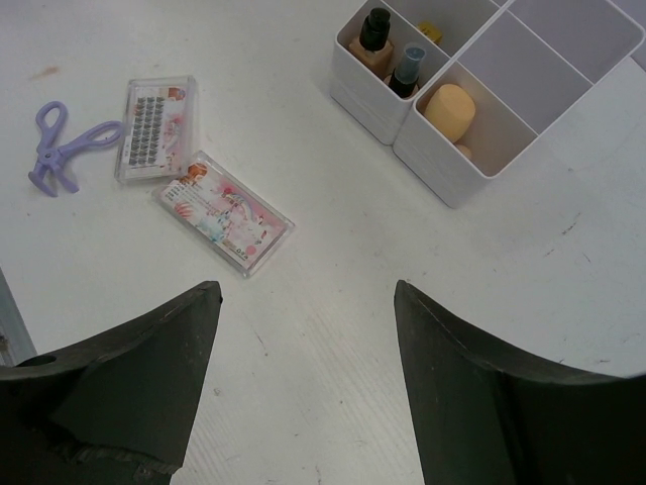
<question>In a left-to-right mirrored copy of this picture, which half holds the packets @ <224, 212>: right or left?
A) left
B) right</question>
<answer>B</answer>
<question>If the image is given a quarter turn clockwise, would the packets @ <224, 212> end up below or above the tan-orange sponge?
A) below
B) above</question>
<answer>B</answer>
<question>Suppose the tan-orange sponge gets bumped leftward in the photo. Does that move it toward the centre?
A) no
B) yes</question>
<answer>B</answer>
